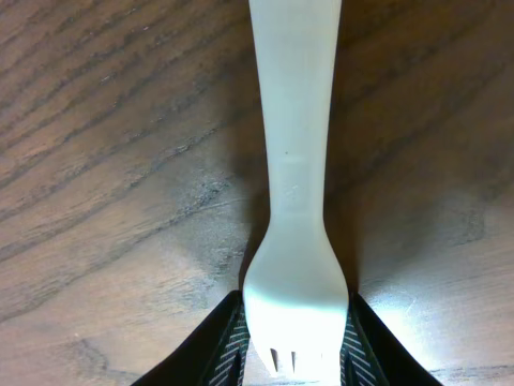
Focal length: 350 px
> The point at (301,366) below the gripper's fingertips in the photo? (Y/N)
Y.
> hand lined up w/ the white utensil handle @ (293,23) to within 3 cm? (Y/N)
N
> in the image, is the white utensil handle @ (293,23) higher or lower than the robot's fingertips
The white utensil handle @ (293,23) is higher in the image.
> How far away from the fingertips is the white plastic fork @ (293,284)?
Around 1.4 cm to the white plastic fork @ (293,284).
